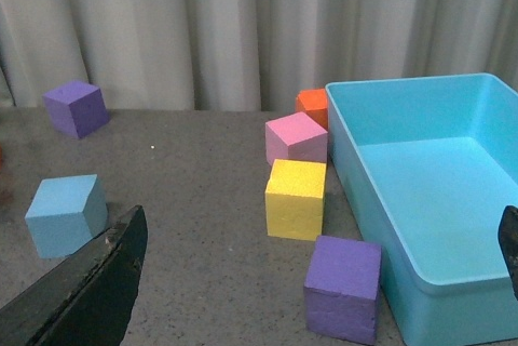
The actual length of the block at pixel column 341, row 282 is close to 82 millimeters.
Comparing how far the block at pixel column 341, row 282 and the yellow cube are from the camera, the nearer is the block.
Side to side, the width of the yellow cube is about 59 millimeters.
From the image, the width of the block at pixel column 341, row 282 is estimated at 58 millimeters.
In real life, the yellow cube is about 83 millimeters long.
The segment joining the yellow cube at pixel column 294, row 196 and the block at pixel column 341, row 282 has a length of 111 millimeters.
